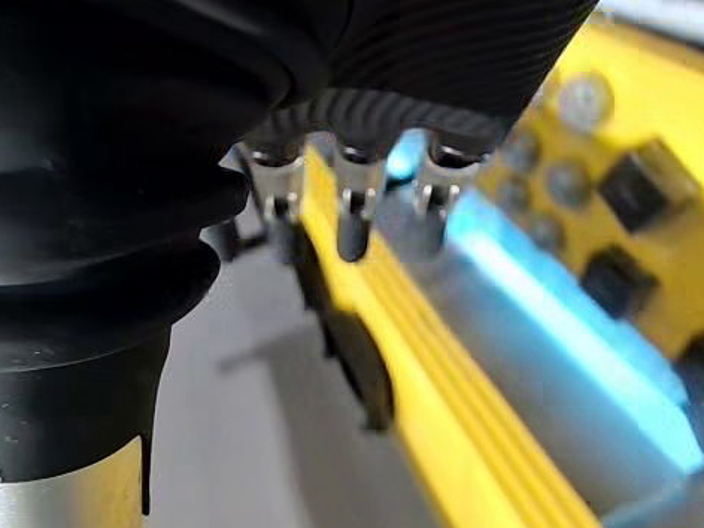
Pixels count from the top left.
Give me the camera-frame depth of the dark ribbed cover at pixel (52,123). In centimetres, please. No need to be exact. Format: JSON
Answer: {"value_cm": 4}
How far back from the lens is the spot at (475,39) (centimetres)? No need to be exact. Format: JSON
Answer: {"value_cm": 8}
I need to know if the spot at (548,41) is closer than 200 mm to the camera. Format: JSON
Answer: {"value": true}
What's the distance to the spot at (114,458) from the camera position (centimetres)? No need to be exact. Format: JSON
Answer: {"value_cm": 7}
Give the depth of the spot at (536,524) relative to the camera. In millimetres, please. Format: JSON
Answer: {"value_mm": 336}
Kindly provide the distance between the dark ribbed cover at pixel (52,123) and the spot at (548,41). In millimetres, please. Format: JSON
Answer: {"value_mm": 80}
